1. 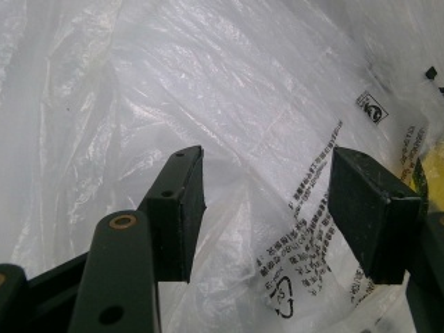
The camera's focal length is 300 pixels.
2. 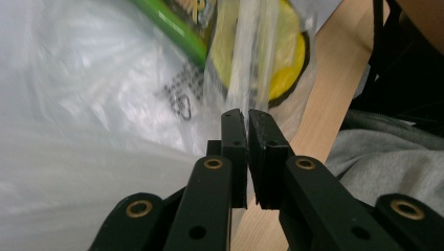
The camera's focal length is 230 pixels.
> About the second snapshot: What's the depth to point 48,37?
Roughly 5.1 inches.
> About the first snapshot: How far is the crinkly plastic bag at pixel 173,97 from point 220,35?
approx 1.8 inches
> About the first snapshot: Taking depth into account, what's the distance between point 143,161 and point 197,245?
About 1.6 inches apart.
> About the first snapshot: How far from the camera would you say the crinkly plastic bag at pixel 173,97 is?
The depth is 5.2 inches.
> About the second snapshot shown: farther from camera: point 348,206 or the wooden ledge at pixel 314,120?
That would be the wooden ledge at pixel 314,120.
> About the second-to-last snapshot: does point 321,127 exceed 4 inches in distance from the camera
Yes.
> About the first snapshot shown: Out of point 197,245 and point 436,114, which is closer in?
That's point 197,245.
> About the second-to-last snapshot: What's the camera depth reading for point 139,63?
Looks like 5.1 inches.
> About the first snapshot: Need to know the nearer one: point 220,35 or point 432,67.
Closer: point 220,35
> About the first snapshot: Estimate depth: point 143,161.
I'd say 4.7 inches.
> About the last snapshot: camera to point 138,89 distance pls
That's 5.7 inches.
